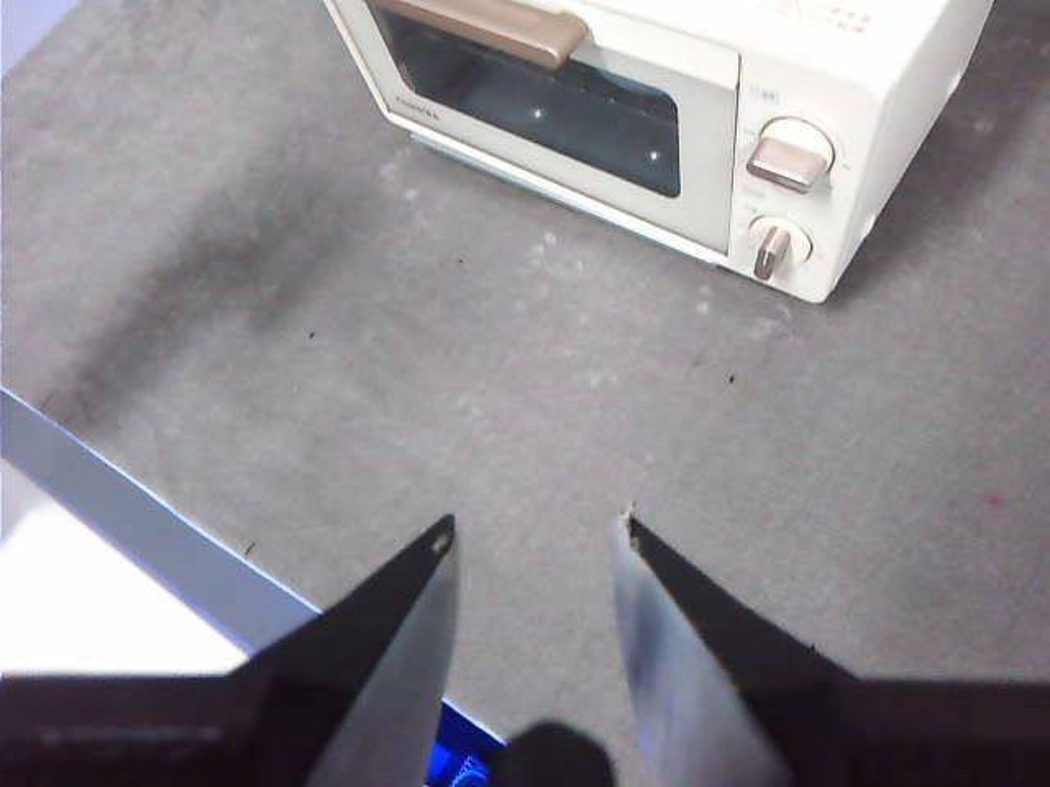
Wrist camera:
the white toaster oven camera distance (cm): 35.0
